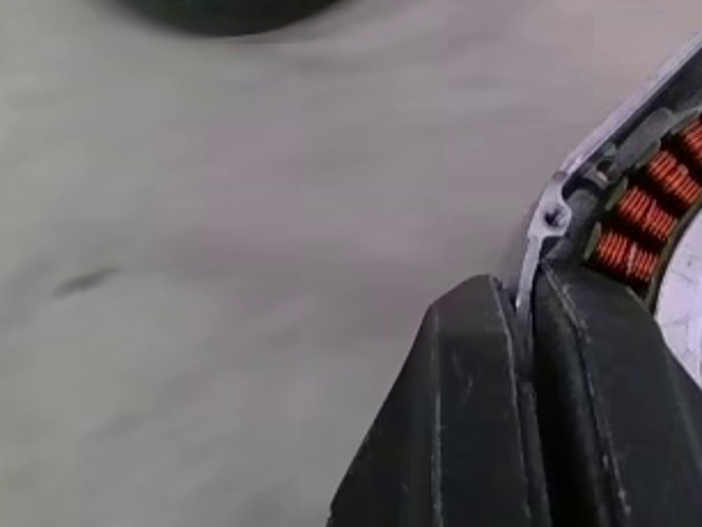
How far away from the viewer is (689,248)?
98mm

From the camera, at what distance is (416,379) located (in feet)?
0.231

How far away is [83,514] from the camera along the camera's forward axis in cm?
12.7

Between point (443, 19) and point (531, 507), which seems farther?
point (443, 19)

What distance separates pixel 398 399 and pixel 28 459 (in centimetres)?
8.0

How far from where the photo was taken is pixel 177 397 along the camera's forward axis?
0.134 metres

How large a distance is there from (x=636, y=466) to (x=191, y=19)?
0.439 feet

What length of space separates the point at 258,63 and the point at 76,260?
4.9cm

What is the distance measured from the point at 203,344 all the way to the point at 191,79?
53 mm

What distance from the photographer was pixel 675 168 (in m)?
0.101

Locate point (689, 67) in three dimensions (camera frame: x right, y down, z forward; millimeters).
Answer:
(41, -24, 105)

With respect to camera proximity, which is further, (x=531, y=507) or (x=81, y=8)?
(x=81, y=8)

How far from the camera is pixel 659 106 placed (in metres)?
0.106

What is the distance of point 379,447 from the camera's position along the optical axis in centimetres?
6.6

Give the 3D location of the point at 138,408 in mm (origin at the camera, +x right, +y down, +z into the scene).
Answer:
(-30, 21, 134)

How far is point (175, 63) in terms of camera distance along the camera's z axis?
0.541 feet

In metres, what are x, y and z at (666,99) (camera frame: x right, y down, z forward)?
(0.038, -0.020, 0.106)

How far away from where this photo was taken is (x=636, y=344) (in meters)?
0.070

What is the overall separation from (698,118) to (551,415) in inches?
2.03
